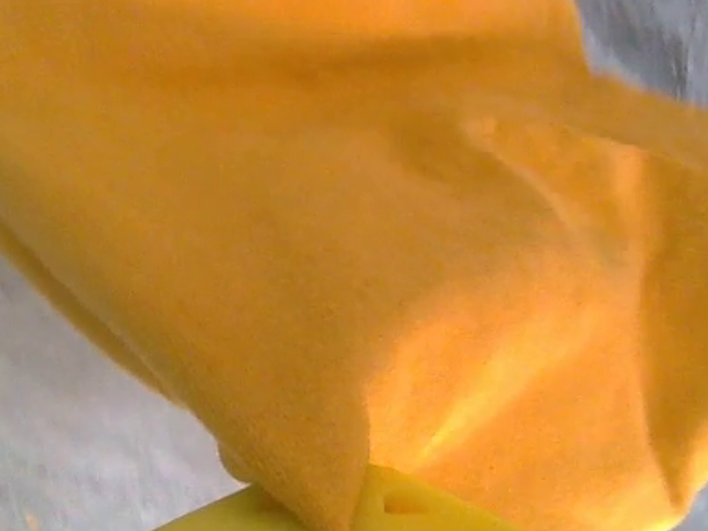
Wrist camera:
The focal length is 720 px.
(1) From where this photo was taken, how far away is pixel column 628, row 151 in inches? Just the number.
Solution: 11
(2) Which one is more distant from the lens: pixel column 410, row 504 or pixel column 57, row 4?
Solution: pixel column 57, row 4
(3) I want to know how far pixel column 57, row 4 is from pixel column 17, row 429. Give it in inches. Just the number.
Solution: 5
